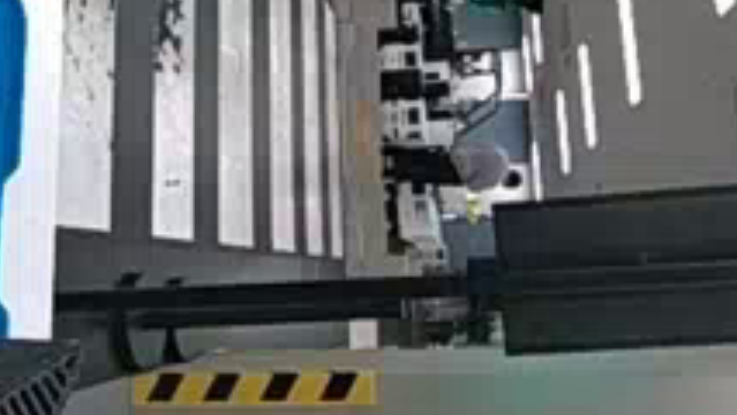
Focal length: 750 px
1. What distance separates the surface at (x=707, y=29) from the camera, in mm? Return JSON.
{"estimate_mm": 4686}
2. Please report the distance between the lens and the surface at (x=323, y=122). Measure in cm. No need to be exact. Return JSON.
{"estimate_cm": 599}
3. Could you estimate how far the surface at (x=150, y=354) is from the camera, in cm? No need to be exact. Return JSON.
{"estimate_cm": 255}
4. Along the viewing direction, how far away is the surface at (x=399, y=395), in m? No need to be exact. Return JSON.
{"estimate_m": 2.35}
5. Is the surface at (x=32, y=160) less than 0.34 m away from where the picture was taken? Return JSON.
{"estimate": false}
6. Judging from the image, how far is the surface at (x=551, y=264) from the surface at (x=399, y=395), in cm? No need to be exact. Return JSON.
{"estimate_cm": 89}
